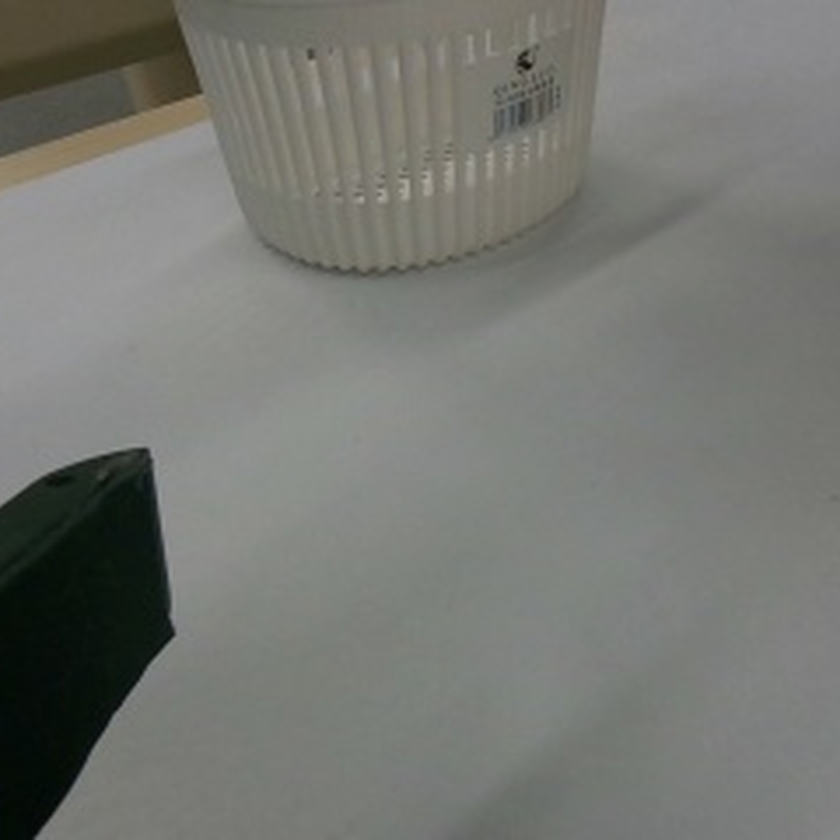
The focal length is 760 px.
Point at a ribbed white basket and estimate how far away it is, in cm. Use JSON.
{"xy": [400, 141], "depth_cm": 24.8}
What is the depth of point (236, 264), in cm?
29.9
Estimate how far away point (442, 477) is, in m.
0.213
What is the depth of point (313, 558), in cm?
19.5
